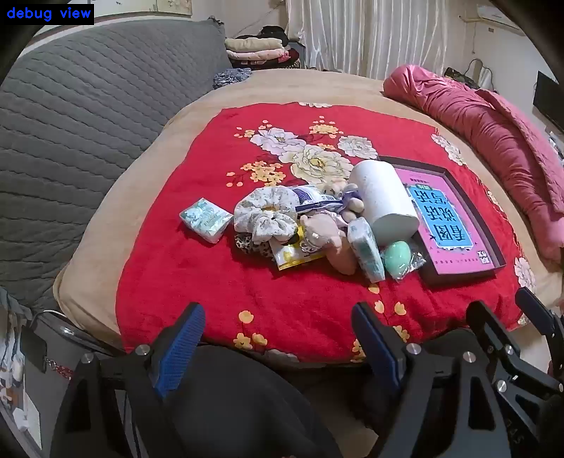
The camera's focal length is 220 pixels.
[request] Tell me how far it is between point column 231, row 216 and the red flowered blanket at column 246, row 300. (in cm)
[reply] 13.0 centimeters
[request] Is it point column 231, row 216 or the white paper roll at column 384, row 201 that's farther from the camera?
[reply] point column 231, row 216
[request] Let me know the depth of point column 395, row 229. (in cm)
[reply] 28.1 centimeters
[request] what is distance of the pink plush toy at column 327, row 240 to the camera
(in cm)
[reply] 26.1 centimeters
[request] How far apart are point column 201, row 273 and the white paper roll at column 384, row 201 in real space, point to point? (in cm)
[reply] 27.8 centimeters
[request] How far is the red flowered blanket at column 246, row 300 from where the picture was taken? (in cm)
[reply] 26.8 centimeters
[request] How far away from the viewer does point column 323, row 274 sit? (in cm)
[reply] 28.7 centimeters
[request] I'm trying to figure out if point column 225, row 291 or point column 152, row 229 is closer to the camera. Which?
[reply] point column 225, row 291
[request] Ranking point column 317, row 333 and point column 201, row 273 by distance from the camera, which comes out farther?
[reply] point column 201, row 273
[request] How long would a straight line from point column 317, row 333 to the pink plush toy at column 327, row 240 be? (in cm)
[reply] 11.7 centimeters
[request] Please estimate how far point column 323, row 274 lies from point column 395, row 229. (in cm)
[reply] 12.6 centimeters
